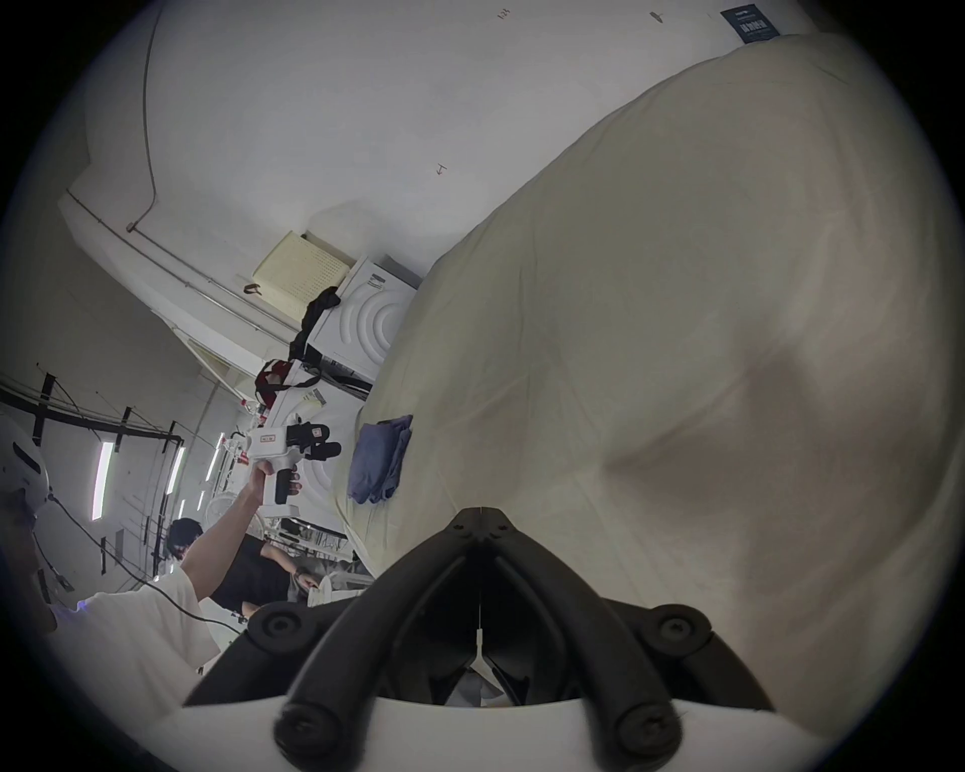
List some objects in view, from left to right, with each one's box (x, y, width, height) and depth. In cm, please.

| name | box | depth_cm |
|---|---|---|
| beige box | [253, 232, 96, 89] | 121.0 |
| red and black bag | [255, 359, 66, 51] | 92.3 |
| white washing machine | [264, 361, 100, 173] | 103.6 |
| black cloth | [288, 286, 52, 78] | 111.8 |
| white washing machine | [308, 258, 108, 125] | 117.7 |
| folded blue cloth | [348, 415, 64, 89] | 47.8 |

